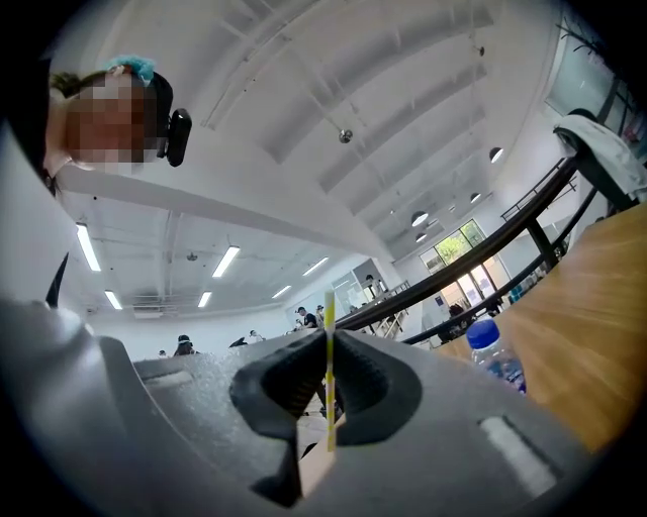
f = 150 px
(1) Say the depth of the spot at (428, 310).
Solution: 6.307 meters, roughly.
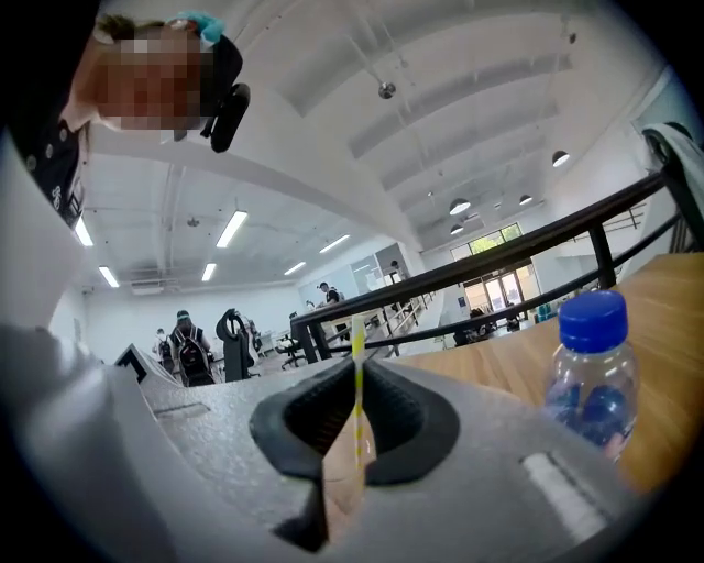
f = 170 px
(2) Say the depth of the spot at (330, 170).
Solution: 1.989 meters, roughly.
